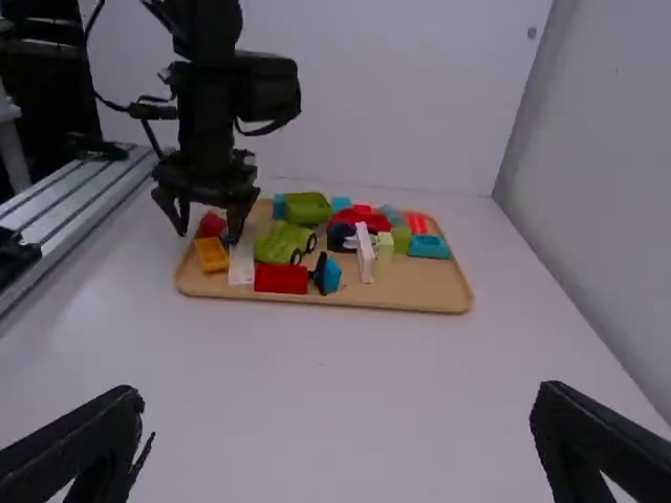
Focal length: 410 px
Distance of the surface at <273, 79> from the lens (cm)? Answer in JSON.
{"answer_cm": 43.0}
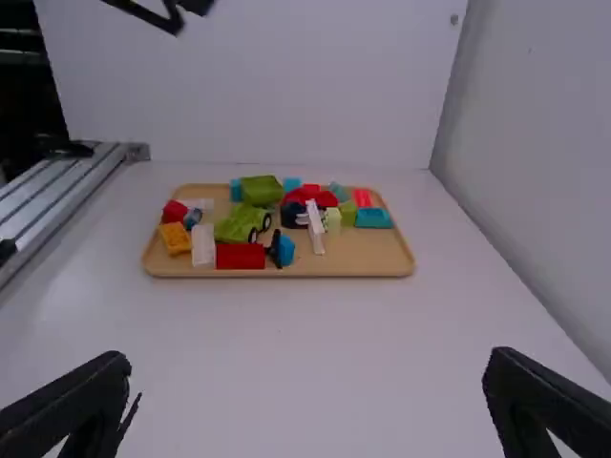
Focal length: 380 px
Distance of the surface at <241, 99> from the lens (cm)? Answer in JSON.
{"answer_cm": 75.4}
